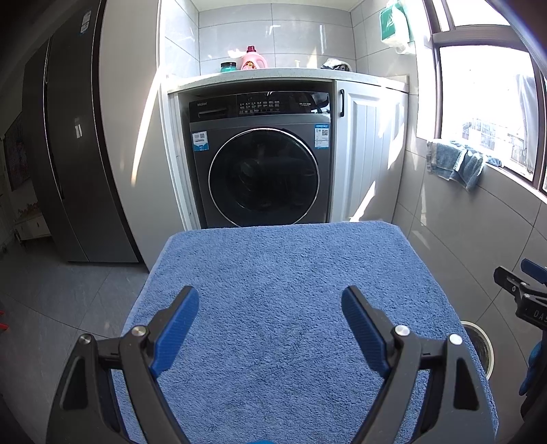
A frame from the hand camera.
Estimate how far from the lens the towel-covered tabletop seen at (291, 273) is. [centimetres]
38.3
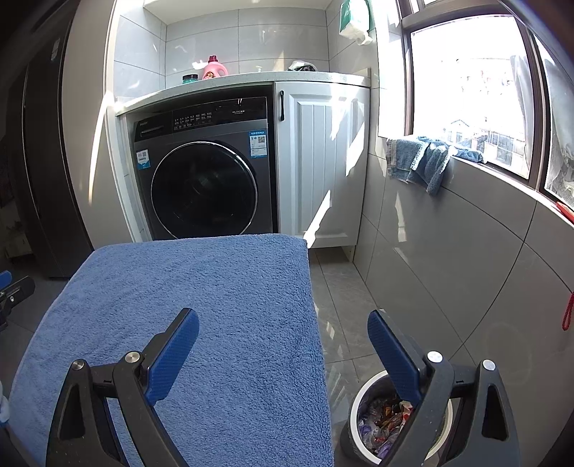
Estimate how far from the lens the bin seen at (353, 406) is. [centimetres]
34.7
